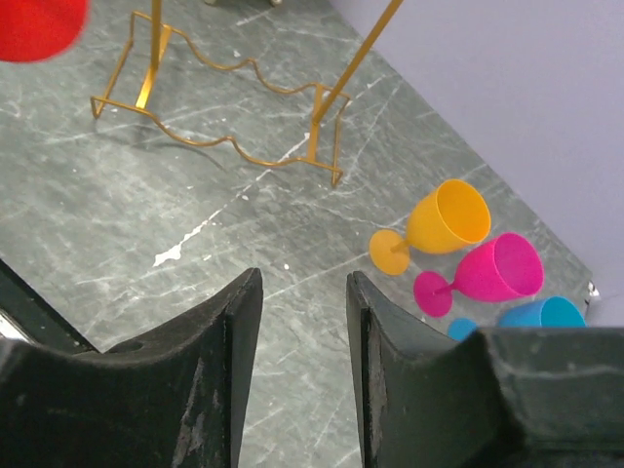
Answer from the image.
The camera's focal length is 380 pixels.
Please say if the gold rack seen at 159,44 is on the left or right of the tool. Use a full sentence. To reach the gold rack, the hand has to go left.
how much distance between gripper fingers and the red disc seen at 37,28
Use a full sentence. The distance from the fingertips to the red disc seen at 37,28 is 172 millimeters.
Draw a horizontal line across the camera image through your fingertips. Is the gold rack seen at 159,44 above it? Yes.
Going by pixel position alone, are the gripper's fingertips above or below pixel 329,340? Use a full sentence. The gripper's fingertips appear above pixel 329,340 in the image.
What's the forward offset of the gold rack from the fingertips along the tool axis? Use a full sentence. The gold rack lies ahead of the gripper tips, along the gripper axis, by 387 millimeters.
